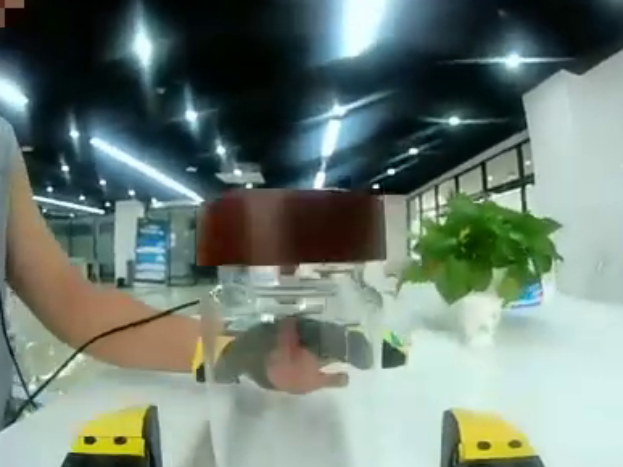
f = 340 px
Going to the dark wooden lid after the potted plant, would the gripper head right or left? left
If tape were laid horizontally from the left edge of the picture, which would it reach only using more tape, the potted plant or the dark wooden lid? the potted plant
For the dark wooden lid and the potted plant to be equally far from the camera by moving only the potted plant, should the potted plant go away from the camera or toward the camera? toward the camera
